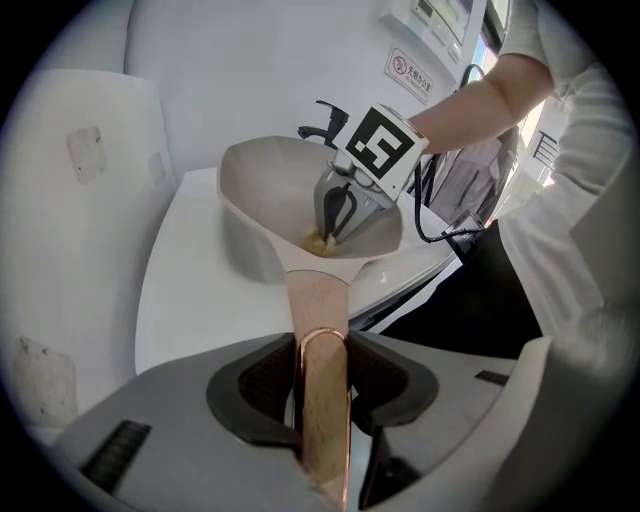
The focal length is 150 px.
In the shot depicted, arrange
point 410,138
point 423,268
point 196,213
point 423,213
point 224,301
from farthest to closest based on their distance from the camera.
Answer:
point 423,213, point 423,268, point 196,213, point 224,301, point 410,138

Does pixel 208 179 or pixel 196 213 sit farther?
pixel 208 179

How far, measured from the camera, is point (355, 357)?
80 millimetres

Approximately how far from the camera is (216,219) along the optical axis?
0.624 ft

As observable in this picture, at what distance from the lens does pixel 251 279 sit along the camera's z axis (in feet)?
0.488

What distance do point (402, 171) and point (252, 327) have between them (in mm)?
200

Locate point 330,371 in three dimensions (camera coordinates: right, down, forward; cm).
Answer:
(0.5, 6.9, 7.6)

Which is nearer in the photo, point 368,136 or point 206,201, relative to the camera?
point 368,136

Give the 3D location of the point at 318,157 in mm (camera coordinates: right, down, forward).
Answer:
(-7, -211, 291)

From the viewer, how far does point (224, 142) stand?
0.936 feet

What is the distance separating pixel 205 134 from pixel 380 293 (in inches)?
19.53

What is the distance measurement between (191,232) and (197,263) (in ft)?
0.192

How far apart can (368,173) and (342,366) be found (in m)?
0.172

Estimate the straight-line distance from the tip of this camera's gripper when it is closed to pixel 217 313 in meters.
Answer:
0.104

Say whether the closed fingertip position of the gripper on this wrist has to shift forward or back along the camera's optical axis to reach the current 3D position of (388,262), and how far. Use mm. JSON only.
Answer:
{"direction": "forward", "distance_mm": 119}

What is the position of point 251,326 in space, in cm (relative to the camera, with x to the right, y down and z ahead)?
(-6.2, 6.3, 11.9)

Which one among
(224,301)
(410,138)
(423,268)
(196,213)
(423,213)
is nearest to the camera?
(410,138)

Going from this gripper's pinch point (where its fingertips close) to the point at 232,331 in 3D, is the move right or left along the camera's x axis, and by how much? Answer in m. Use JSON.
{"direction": "left", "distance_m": 0.086}

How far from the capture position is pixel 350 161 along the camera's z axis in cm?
14.8

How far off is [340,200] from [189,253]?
0.718 ft

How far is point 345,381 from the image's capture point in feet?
0.245

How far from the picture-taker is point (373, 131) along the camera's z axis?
11.2 cm

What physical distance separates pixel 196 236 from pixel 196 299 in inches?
3.60

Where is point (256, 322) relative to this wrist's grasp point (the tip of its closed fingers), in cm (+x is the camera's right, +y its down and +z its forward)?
(-6.7, 0.7, 1.3)

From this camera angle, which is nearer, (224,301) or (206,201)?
(224,301)

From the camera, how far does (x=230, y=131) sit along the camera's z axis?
273mm

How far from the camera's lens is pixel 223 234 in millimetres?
177
